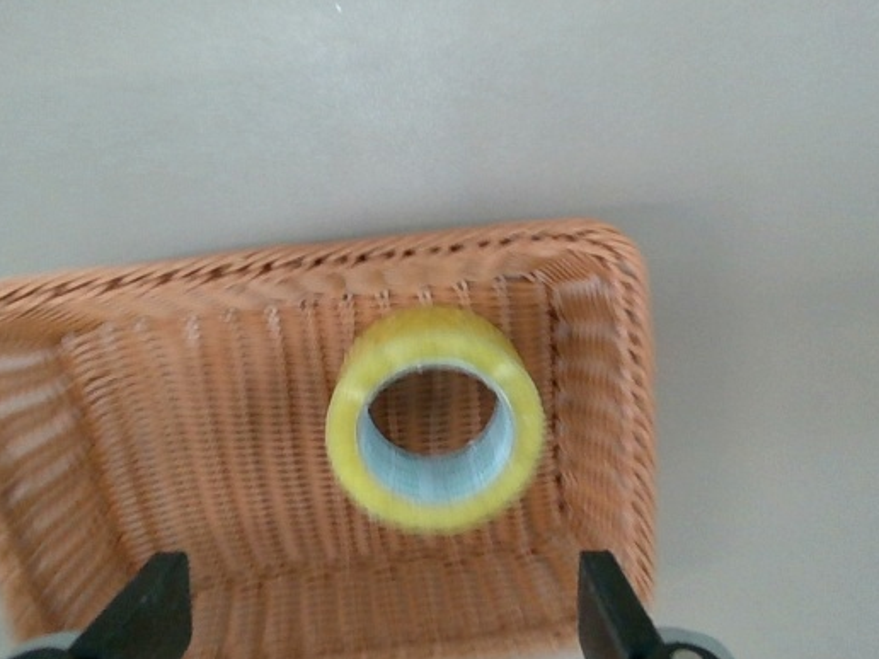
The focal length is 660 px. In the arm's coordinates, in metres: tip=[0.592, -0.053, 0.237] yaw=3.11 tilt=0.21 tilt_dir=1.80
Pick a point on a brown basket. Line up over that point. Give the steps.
Brown basket: at (133, 411)
Spot straight below the gripper: (386, 348)
Error right in the image: about -0.147 m
Error up in the image: about -0.050 m
Image right, in the arm's axes = (cos(yaw), sin(yaw)) = (cos(3.11), sin(3.11)) = (-1.000, 0.032)
Image up, in the arm's axes = (-sin(yaw), cos(yaw)) = (-0.032, -1.000)
Move = error right * image right + error up * image up = -0.147 * (-1.000, 0.032) + (-0.050) * (-0.032, -1.000) = (0.149, 0.045) m
New position = tip + move = (0.592, -0.053) + (0.149, 0.045) = (0.741, -0.008) m
Length of the move = sqrt(0.149^2 + 0.045^2) = 0.156 m
Lined up before the move (within 0.02 m)? 0.156 >= 0.02, so no
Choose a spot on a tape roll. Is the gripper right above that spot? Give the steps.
Tape roll: at (450, 492)
Spot straight below the gripper: (386, 348)
Error right in the image: about 0.031 m
Error up in the image: about -0.082 m
Image right, in the arm's axes = (cos(yaw), sin(yaw)) = (cos(3.11), sin(3.11)) = (-1.000, 0.032)
Image up, in the arm's axes = (-sin(yaw), cos(yaw)) = (-0.032, -1.000)
Move = error right * image right + error up * image up = 0.031 * (-1.000, 0.032) + (-0.082) * (-0.032, -1.000) = (-0.028, 0.083) m
New position = tip + move = (0.592, -0.053) + (-0.028, 0.083) = (0.564, 0.030) m
Length of the move = sqrt((-0.028)^2 + 0.083^2) = 0.088 m
Lined up (within 0.02 m)? 0.088 >= 0.02, so no
